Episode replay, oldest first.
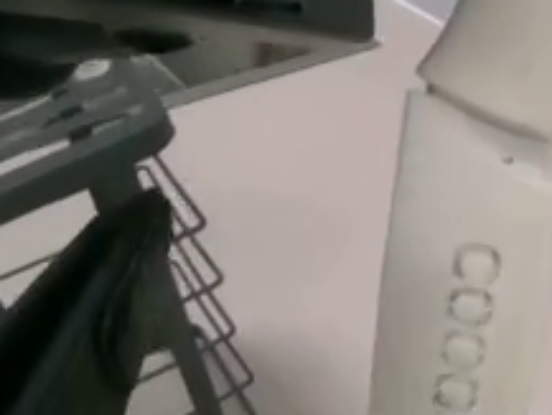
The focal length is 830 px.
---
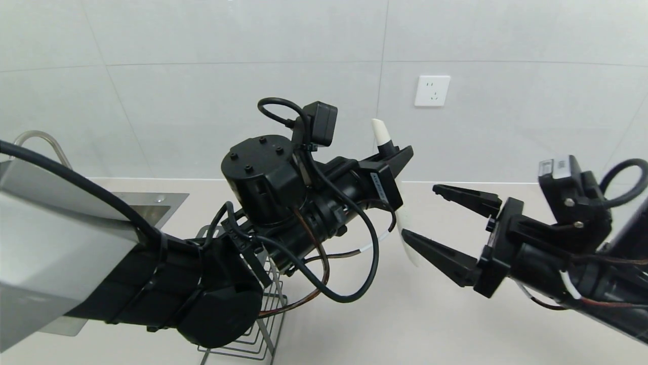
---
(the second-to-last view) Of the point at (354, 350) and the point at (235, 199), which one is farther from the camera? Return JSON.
{"answer": "point at (235, 199)"}
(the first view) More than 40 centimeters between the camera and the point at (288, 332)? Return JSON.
{"answer": true}
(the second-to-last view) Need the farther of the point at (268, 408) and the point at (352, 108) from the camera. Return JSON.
{"answer": "point at (352, 108)"}
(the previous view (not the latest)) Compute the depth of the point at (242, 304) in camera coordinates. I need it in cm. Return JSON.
{"answer_cm": 53.6}
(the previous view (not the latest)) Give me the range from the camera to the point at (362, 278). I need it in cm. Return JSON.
{"answer_cm": 53.7}
